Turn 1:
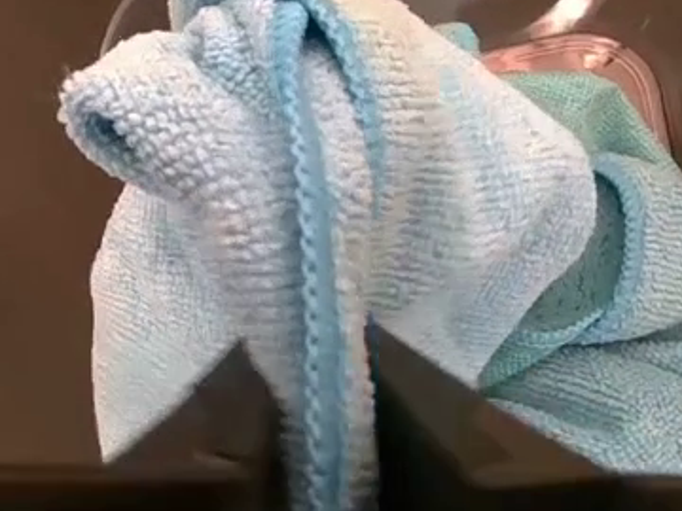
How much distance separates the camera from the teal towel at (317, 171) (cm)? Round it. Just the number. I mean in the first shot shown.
8
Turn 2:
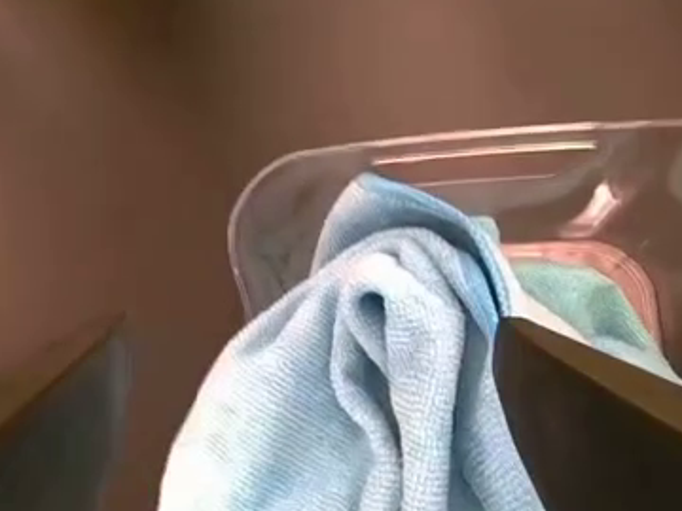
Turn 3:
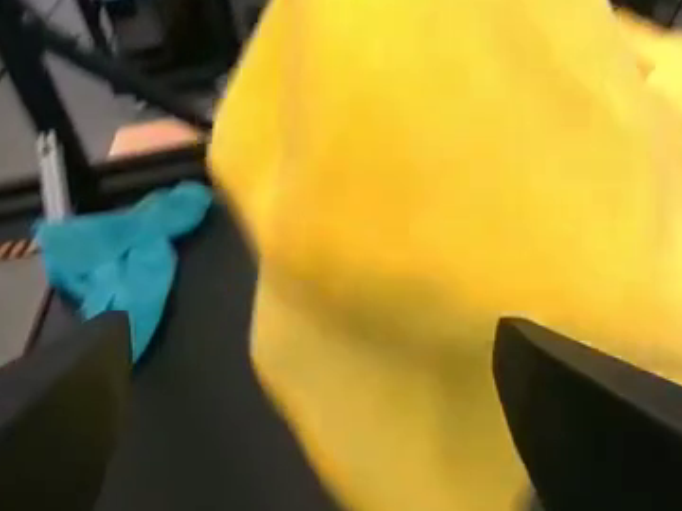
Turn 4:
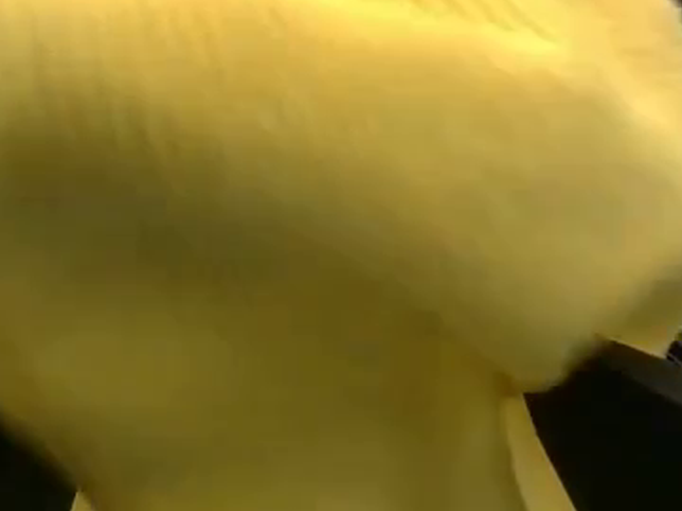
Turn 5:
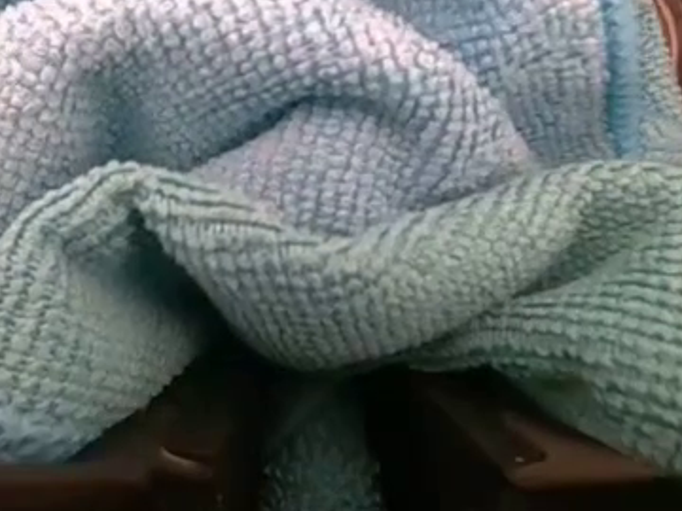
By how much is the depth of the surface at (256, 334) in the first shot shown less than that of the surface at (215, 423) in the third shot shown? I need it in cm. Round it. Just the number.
39
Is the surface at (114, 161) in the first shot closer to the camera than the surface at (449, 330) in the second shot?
Yep.
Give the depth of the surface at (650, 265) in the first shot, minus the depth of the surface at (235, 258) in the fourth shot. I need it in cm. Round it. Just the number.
9
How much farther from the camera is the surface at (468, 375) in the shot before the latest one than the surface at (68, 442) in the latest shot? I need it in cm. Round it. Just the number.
2
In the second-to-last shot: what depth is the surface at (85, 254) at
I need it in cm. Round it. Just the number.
7
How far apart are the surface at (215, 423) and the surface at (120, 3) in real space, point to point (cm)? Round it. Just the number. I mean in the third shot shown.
255
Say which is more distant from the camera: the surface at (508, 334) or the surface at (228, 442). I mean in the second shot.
surface at (228, 442)
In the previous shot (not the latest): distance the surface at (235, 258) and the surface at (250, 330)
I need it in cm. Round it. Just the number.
1
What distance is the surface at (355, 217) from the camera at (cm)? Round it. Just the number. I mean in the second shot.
20
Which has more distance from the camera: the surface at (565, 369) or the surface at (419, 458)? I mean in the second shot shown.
surface at (419, 458)
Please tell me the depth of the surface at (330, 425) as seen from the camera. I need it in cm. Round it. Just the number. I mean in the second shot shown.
20
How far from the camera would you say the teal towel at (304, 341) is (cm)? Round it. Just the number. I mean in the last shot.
7
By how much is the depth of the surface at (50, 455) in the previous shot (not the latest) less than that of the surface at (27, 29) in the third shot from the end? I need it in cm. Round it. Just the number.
50
